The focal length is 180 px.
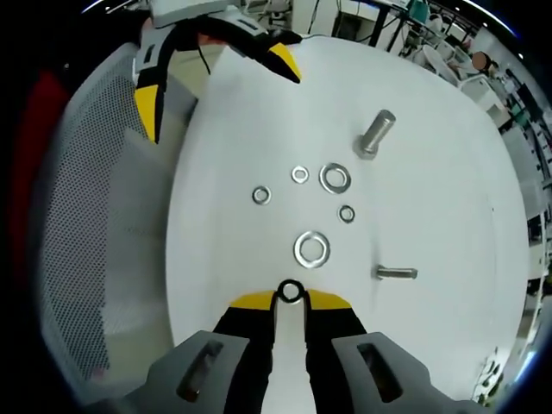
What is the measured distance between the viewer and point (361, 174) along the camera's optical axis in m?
0.196

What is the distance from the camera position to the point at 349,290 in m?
0.162

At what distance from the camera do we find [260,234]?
17.6 cm

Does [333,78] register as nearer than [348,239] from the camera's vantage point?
No

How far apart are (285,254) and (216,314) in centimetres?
9.4

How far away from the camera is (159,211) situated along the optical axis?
0.186 m

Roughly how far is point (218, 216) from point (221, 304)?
0.091m

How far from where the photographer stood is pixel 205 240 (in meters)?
0.173

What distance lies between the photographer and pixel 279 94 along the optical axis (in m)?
0.230

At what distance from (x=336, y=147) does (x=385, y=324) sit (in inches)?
8.49

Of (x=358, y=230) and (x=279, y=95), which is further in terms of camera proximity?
(x=279, y=95)

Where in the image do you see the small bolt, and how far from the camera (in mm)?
(397,273), 126 mm

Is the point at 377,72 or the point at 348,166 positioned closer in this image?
the point at 348,166

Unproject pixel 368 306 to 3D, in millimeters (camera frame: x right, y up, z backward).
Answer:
(90, -102, -156)

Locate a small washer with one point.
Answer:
[291, 291]

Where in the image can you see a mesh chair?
(94,215)

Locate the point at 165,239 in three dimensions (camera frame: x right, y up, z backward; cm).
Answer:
(-13.9, -3.5, -18.3)

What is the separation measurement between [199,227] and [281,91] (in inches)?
8.59

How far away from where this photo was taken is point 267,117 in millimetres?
216

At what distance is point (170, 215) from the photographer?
0.179m
